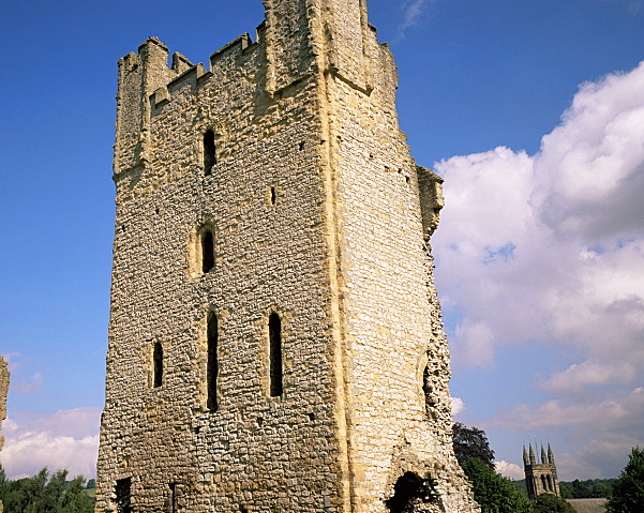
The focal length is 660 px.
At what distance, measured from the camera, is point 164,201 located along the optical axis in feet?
65.2

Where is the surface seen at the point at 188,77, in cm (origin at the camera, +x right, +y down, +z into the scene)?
(-425, -565, 2057)

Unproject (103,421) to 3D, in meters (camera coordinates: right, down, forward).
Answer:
(-6.61, 4.99, 19.19)

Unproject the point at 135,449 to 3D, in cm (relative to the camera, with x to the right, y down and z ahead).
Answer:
(-530, 548, 1810)

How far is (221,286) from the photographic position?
17364mm

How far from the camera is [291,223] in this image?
16.2m

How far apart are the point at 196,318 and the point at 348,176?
18.5ft

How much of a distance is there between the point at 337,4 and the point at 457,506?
1296cm

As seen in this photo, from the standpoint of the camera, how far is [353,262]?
1571cm

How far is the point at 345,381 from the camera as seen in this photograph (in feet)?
47.5

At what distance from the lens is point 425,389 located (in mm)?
17219

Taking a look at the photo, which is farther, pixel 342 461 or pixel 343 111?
pixel 343 111

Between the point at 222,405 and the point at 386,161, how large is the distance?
7.87 metres

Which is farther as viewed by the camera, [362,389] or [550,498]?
[550,498]

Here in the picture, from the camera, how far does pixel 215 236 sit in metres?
17.9

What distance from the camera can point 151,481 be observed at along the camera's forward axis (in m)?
17.4

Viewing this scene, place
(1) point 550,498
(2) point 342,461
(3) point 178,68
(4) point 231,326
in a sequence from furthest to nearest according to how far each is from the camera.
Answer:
(1) point 550,498 > (3) point 178,68 > (4) point 231,326 > (2) point 342,461

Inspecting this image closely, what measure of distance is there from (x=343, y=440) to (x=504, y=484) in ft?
70.1

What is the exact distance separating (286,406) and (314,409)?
81cm

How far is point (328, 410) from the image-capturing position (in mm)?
14243

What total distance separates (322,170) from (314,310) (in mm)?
3415

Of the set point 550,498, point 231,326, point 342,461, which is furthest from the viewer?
point 550,498
